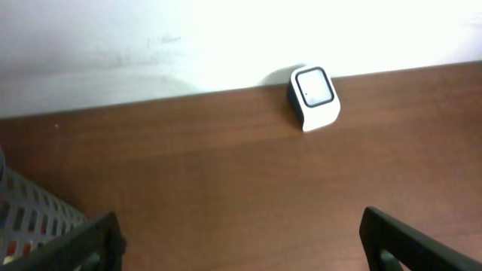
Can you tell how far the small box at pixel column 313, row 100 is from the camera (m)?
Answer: 0.530
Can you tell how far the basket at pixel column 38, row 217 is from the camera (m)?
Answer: 0.304
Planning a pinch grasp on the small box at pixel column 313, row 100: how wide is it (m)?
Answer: 0.102
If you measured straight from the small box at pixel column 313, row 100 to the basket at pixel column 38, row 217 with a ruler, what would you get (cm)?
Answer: 50.3
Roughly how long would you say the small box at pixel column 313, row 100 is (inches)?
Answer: 5.6
